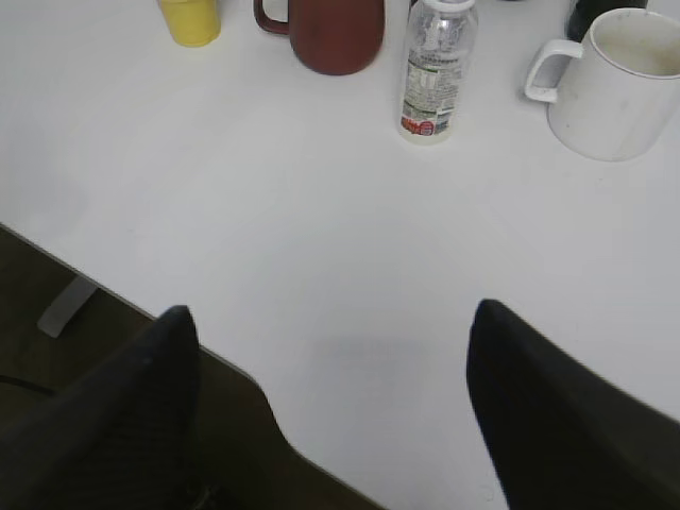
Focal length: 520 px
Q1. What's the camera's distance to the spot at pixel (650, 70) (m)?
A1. Roughly 0.417 m.

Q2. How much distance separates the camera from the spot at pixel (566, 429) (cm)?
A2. Close to 7.7 cm.

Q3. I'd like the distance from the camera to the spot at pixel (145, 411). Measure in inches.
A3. Looks like 3.4 in.

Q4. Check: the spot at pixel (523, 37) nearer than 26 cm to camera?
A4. No

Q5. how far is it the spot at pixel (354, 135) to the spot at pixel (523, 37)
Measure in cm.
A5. Straight line: 20.7 cm.

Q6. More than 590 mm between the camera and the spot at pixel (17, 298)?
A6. Yes

